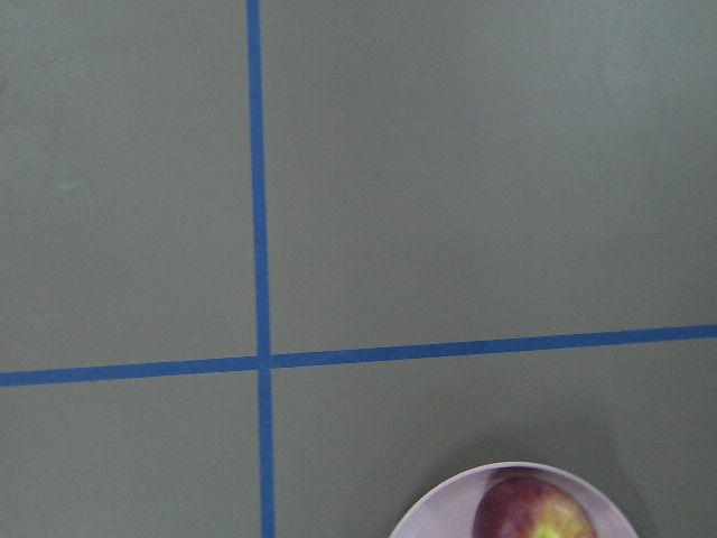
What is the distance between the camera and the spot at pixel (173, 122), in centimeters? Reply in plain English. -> The distance between the lens and the spot at pixel (173, 122) is 40.6 centimeters.
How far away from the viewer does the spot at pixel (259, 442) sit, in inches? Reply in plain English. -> The spot at pixel (259, 442) has a depth from the camera of 15.1 inches.
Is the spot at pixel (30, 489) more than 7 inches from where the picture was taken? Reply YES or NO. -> YES.
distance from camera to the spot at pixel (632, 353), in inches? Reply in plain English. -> From the viewpoint of this photo, the spot at pixel (632, 353) is 15.8 inches away.
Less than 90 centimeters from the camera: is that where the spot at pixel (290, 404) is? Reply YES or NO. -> YES.
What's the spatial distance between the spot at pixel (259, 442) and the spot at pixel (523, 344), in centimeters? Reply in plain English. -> The straight-line distance between the spot at pixel (259, 442) and the spot at pixel (523, 344) is 21.3 centimeters.
